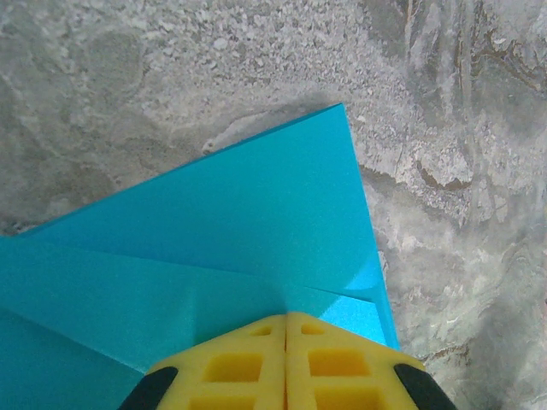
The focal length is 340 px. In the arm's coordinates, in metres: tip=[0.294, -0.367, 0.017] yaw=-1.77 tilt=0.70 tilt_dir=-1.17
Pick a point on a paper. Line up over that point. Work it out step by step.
Paper: pixel (256, 222)
Where the gripper would land: (279, 329)
Gap right in the picture ≈ -0.008 m
Gap up in the picture ≈ 0.032 m
Picture right, in the arm's axes = (cos(yaw), sin(yaw)) = (cos(-1.77), sin(-1.77)) = (-0.198, -0.980)
Picture up, in the arm's axes = (-sin(yaw), cos(yaw)) = (0.980, -0.198)
Move = gap right × picture right + gap up × picture up = -0.008 × (-0.198, -0.980) + 0.032 × (0.980, -0.198) = (0.033, 0.002) m
Goal = tip + move = (0.294, -0.367) + (0.033, 0.002) = (0.327, -0.365) m
Length of the move = √(0.033² + 0.002²) = 0.033 m
Lined up before moving (within 0.02 m)? 0.033 ≥ 0.02, so no
